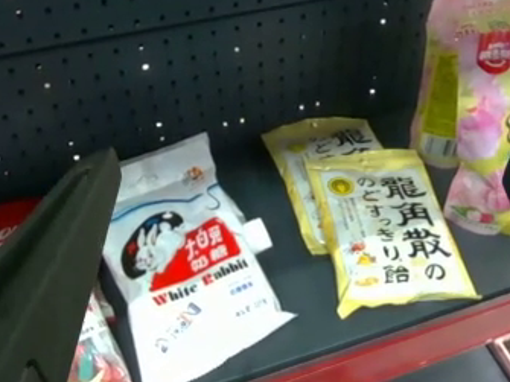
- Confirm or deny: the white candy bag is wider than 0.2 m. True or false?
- false
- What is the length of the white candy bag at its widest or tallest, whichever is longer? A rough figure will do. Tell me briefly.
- The length of the white candy bag is about 0.22 m.
